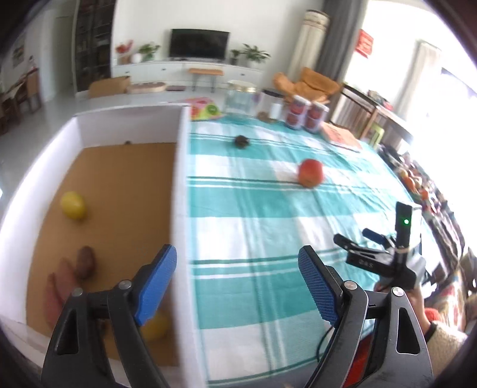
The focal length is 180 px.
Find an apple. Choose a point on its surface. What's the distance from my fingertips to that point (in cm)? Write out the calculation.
Where the fingertips would meet: at (235, 245), depth: about 13.1 cm
Apple: at (311, 172), depth: about 36.5 cm
Forward = object depth - fingertip depth = 36.5 - 13.1 = 23.4 cm
Right of the fingertips: about 15.9 cm
Down from the fingertips: about -8.8 cm
Total distance = sqrt(forward^2 + right^2 + down^2) = sqrt(23.4^2 + 15.9^2 + (-8.8)^2) = 29.6 cm
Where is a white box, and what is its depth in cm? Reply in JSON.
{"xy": [180, 209], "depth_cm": 17.9}
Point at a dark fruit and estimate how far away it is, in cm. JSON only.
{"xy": [241, 141], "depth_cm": 44.3}
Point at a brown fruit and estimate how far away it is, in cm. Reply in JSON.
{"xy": [86, 263], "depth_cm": 17.1}
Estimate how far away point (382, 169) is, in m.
0.619
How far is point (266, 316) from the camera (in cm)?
20.7
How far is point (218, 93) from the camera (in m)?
2.206
